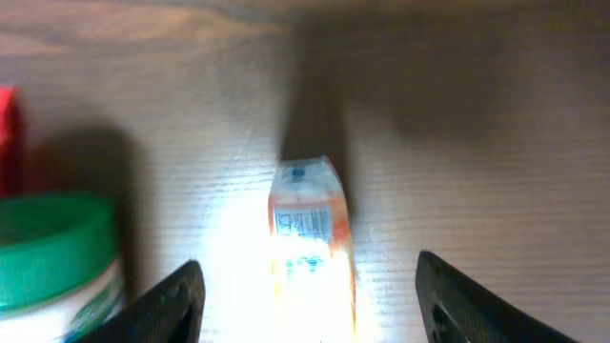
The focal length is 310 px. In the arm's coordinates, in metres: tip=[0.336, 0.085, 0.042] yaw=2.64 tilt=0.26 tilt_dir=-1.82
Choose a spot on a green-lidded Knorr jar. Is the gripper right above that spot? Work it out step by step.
Green-lidded Knorr jar: pixel (60, 263)
Where the gripper would land: (303, 269)
Error right in the image ~ -0.092 m
Error up in the image ~ -0.003 m
Image right, in the arm's axes = (cos(yaw), sin(yaw)) = (cos(2.64), sin(2.64)) = (-0.877, 0.481)
Image up, in the arm's axes = (-sin(yaw), cos(yaw)) = (-0.481, -0.877)
Move = error right * image right + error up * image up = -0.092 * (-0.877, 0.481) + (-0.003) * (-0.481, -0.877) = (0.082, -0.042) m
New position = tip + move = (0.336, 0.085) + (0.082, -0.042) = (0.418, 0.043) m
Distance to move = sqrt(0.082**2 + (-0.042)**2) = 0.092 m
Lined up (within 0.02 m)? 0.092 >= 0.02, so no
